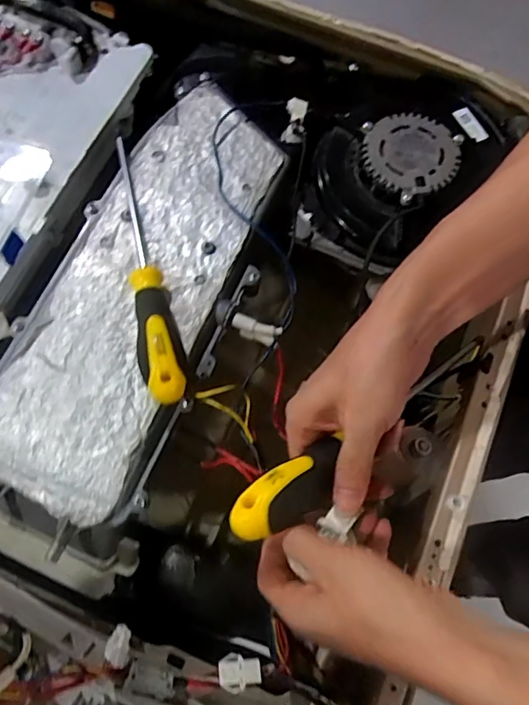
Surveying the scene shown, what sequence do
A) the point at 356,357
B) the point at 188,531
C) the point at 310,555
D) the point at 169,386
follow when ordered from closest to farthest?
the point at 310,555
the point at 356,357
the point at 169,386
the point at 188,531

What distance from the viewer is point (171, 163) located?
428 millimetres

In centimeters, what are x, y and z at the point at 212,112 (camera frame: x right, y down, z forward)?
(-4.6, -20.7, 45.0)

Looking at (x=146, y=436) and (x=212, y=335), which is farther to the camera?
(x=212, y=335)

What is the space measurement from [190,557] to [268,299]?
0.824ft

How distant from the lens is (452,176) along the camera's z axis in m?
0.448

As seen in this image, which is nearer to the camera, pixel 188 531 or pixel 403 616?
pixel 403 616

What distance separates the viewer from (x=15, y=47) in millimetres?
438

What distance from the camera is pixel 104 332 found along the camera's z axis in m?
0.372

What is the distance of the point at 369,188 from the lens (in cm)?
46.2

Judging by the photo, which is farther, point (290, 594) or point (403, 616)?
point (290, 594)

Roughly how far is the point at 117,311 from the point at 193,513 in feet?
0.614

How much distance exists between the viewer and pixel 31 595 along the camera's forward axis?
0.384m

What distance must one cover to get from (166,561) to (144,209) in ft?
0.935

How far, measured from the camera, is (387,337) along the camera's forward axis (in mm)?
302

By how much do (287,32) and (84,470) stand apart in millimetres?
482

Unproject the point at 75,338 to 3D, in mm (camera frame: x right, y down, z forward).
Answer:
(-139, -10, 366)

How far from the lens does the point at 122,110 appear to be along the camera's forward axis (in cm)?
47.1

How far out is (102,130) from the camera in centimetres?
45.7

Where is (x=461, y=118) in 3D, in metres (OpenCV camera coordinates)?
(0.179, -0.213, 0.492)

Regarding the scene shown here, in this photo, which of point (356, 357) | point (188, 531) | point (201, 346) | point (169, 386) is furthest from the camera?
point (188, 531)

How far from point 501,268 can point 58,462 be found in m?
0.306

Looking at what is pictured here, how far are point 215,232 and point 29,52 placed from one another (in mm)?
235
